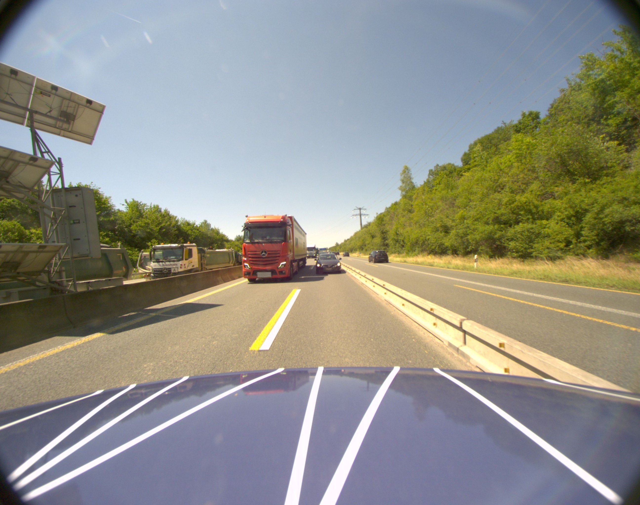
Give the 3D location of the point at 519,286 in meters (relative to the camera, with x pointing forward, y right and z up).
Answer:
(8.83, 7.78, -1.25)

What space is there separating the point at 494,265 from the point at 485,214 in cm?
504

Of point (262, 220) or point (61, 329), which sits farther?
point (262, 220)

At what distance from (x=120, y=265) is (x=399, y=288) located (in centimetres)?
1262

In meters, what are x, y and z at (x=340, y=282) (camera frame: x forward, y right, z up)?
(11.86, 1.02, -1.46)

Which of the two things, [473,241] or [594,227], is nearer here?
[594,227]

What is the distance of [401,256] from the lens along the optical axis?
33586mm

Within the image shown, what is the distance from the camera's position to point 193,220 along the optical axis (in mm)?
59386

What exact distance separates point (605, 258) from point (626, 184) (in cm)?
411

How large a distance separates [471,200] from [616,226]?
15629mm

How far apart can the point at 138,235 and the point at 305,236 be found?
1262 inches

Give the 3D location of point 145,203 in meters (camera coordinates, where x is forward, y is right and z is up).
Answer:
(48.85, -38.16, 11.14)

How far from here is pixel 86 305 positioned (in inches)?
221

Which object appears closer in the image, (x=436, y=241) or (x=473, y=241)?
(x=473, y=241)

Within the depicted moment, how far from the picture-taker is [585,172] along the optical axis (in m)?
13.3

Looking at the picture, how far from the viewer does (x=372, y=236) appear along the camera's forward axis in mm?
59272

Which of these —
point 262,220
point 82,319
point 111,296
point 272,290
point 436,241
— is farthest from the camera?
point 436,241

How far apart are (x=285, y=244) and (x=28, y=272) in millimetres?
8383

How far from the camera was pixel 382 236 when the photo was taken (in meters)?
46.0

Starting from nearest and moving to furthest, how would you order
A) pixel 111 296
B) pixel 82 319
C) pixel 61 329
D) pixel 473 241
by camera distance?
pixel 61 329 → pixel 82 319 → pixel 111 296 → pixel 473 241

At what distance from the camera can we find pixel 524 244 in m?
13.9

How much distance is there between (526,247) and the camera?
13659 millimetres

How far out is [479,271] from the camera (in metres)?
13.7
